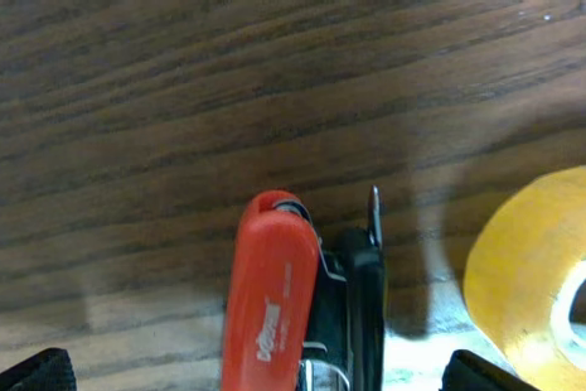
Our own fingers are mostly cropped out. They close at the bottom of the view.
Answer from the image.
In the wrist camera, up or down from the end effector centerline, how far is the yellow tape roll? up 3.9 cm
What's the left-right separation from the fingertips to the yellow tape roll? right 6.3 cm
